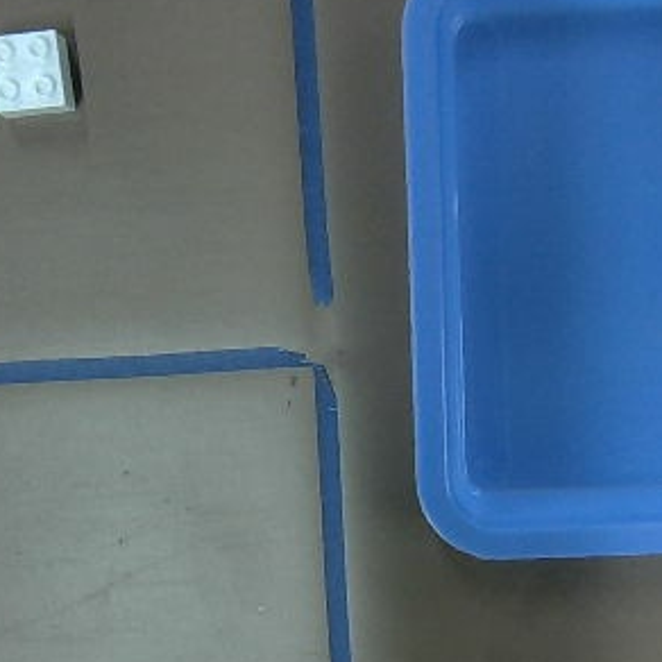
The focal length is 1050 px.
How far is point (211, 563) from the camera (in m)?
0.51
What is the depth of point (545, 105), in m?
0.47
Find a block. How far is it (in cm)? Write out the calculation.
Position in the image: (26, 62)
Edge pixels: (24, 33), (33, 114)
Apparent size = sqrt((33 - 24)^2 + (114 - 33)^2) = 81 px
Real size ≈ 3.5 cm
Distance from the camera = focal length * real size / apparent size = 1050 * 3.5 / 81 = 45.4 cm
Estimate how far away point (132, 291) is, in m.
0.49
